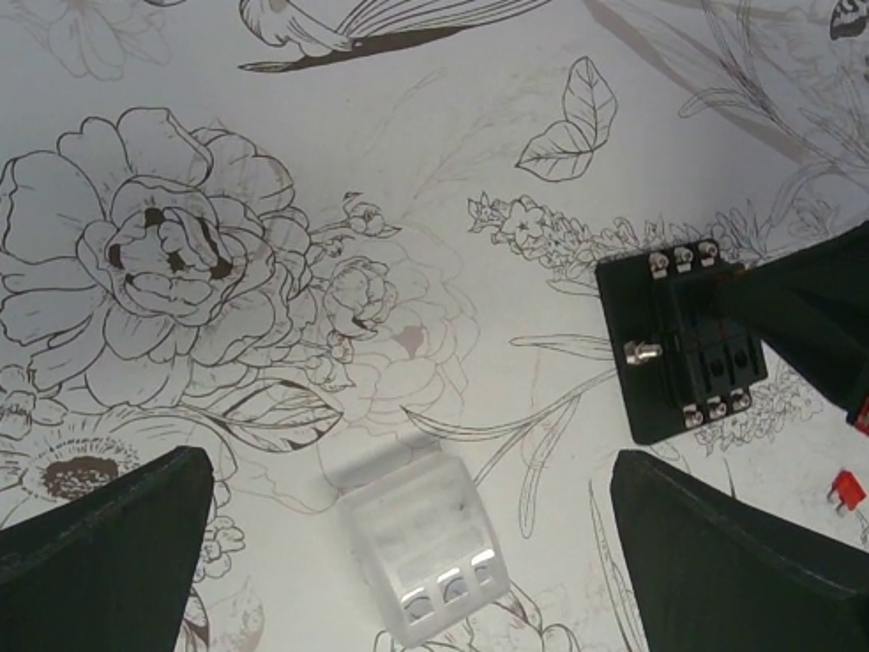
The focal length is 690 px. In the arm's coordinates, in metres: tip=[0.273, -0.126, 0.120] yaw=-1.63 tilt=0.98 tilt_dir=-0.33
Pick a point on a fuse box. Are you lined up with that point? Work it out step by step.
Fuse box: pixel (682, 343)
Where the gripper would land if lowered straight down: (287, 442)
Offset right in the picture ≈ 0.169 m
Offset up in the picture ≈ 0.041 m
Picture right, in the arm's axes = (cos(yaw), sin(yaw)) = (cos(-1.63), sin(-1.63)) = (-0.059, -0.998)
Picture up, in the arm's axes = (-sin(yaw), cos(yaw)) = (0.998, -0.059)
Move = offset right × picture right + offset up × picture up = 0.169 × (-0.059, -0.998) + 0.041 × (0.998, -0.059) = (0.031, -0.171) m
Target = tip + move = (0.273, -0.126) + (0.031, -0.171) = (0.304, -0.297) m
Distance to move = √(0.031² + (-0.171)²) = 0.174 m
Lined up (within 0.02 m)? 0.174 ≥ 0.02, so no
